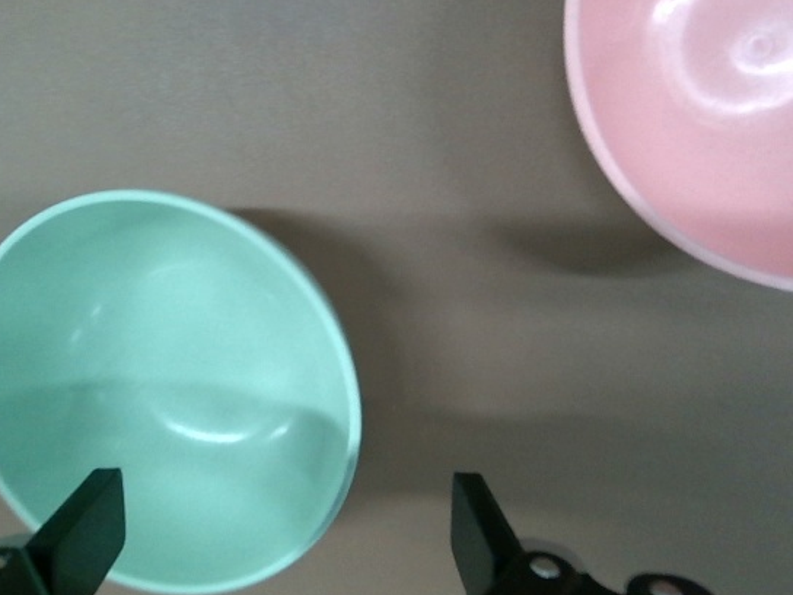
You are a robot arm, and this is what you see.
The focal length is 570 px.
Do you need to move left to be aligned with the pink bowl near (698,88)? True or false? false
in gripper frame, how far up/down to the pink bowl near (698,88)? It's 11.5 cm up.
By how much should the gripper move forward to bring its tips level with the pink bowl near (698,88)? Something like 1.4 cm.
